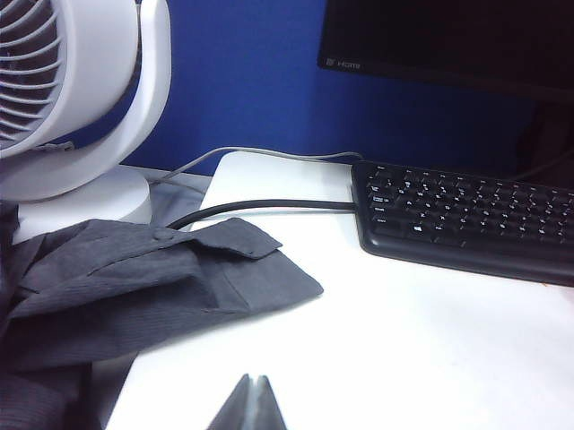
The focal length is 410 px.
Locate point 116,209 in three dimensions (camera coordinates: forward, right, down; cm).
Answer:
(35.6, -15.6, -0.6)

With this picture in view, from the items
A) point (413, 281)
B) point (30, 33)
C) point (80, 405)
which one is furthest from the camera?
point (413, 281)

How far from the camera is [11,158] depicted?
0.35 metres

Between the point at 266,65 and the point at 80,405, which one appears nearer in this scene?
the point at 80,405

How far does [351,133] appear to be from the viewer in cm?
54.7

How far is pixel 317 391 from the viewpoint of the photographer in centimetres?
21.9

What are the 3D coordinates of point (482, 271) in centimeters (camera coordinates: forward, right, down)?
(34.8, 16.0, 4.7)

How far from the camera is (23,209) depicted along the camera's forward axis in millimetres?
335

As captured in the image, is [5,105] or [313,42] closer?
[5,105]

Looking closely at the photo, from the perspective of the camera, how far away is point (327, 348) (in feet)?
0.81

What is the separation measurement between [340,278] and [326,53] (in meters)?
0.21

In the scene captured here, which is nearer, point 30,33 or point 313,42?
point 30,33

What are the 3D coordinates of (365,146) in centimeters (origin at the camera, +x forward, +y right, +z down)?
(55.6, 9.7, -9.5)

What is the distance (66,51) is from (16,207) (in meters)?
0.12

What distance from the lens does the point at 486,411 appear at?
22.4 centimetres

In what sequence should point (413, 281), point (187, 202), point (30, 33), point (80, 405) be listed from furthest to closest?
point (187, 202), point (413, 281), point (30, 33), point (80, 405)

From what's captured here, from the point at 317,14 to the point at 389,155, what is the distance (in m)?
0.20

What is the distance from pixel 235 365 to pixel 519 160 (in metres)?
0.45

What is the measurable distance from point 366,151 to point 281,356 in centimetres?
38.1

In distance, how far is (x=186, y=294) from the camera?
231mm

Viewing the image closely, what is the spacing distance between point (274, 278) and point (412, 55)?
245mm

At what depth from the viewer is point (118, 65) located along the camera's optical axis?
317 mm

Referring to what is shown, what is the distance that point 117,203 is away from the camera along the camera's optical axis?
0.36 meters
